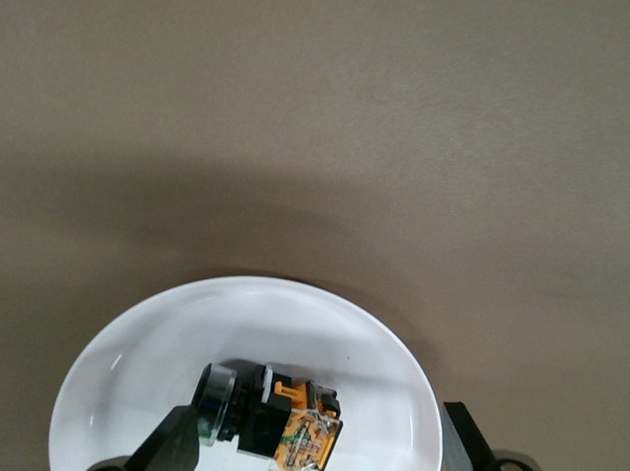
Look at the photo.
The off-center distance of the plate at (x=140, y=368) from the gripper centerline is 9 cm to the left.
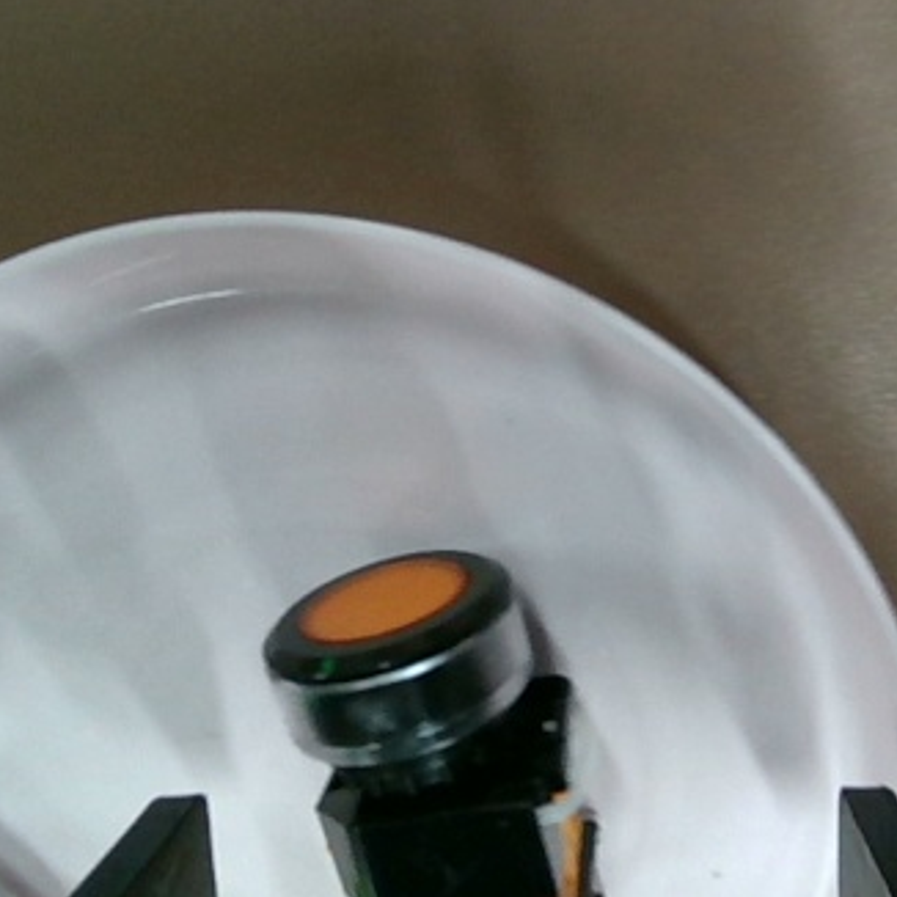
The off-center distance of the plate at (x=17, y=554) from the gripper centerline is 8 cm to the left.
